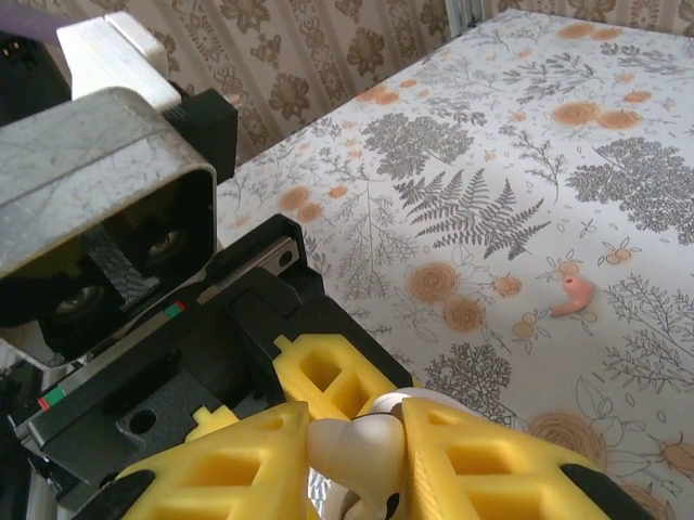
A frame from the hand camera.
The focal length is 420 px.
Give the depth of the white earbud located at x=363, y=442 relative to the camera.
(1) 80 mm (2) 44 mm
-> 1
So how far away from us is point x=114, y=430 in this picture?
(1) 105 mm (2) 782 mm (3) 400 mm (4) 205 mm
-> 1
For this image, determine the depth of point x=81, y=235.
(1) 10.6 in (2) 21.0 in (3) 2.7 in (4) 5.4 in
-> 3
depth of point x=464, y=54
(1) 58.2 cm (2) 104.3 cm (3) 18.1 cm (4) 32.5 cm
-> 1
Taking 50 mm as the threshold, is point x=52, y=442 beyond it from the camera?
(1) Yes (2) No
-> 1
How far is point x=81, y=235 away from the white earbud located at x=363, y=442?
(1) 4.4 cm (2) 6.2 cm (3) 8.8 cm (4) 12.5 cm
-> 2
